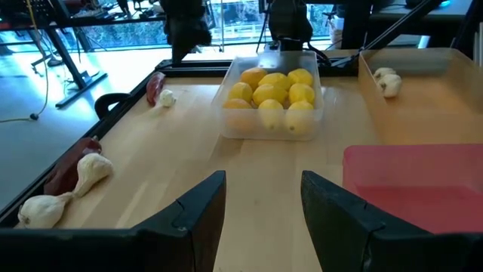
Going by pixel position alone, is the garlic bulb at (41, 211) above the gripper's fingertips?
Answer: No.
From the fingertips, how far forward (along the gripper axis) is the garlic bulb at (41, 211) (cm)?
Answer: 16.2 centimeters ahead.
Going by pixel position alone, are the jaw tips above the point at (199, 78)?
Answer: No.
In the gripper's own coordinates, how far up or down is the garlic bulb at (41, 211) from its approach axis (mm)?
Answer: Go 138 millimeters down.
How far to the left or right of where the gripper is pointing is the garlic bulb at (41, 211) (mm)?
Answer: Maybe 271 millimeters to the left.
